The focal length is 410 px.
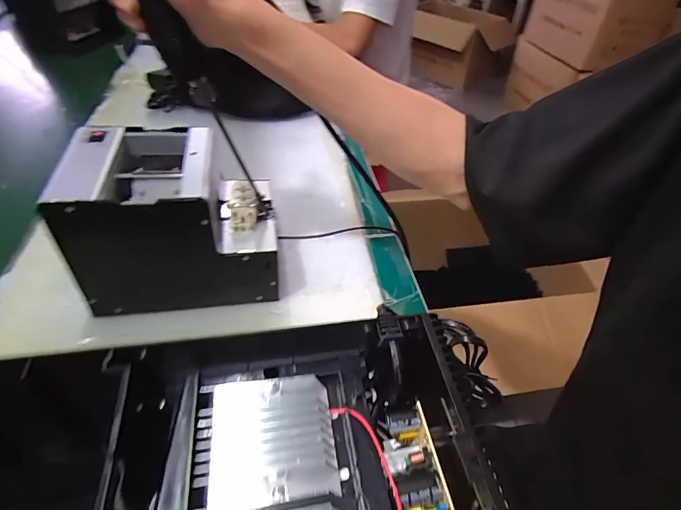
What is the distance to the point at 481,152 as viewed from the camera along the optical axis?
318 millimetres

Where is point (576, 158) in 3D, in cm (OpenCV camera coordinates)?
(15.3, -6.3, 25.6)

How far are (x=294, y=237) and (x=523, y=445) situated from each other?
34.1cm

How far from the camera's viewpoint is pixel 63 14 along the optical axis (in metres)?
0.96

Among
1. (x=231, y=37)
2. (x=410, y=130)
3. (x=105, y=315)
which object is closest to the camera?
(x=231, y=37)

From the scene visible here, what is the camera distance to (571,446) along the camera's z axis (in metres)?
0.37

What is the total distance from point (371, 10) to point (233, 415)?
0.94 metres

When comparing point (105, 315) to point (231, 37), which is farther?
point (105, 315)

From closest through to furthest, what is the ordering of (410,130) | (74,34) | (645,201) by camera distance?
(645,201) → (410,130) → (74,34)

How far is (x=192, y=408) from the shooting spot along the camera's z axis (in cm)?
22.9

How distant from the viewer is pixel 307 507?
201 mm

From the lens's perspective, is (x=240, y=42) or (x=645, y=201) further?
(x=240, y=42)

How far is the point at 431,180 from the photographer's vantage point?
356 millimetres

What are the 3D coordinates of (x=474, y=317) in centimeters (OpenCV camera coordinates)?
(28.6, 13.3, 85.1)

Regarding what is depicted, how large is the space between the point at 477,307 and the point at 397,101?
2.055 ft

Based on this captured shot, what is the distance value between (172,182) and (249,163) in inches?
14.26

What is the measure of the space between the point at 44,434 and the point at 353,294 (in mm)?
286

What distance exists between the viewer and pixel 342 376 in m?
0.27

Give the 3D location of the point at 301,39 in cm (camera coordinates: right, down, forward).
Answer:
(-2.8, -15.6, 29.5)

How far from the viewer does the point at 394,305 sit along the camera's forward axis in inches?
18.22

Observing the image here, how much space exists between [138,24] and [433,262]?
1.15 meters

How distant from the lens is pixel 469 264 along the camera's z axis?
132.3 centimetres

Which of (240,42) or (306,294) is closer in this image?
(240,42)
